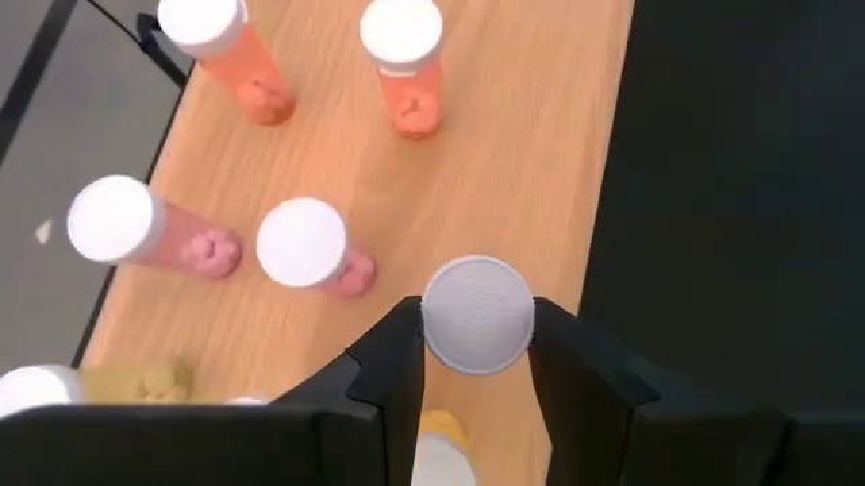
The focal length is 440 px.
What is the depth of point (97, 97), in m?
1.22
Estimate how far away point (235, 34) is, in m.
0.15
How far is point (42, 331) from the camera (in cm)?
109.5
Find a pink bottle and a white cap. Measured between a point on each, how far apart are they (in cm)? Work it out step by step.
Pink bottle: pixel (127, 227), depth ≈ 13.1 cm
White cap: pixel (476, 301), depth ≈ 10.4 cm
Offset across the image ≈ 10.4 cm
Depth offset = 13.1 - 10.4 = 2.7 cm
Total distance = √(offset across the image² + depth offset²) = √(10.4² + 2.7²) = 10.7 cm
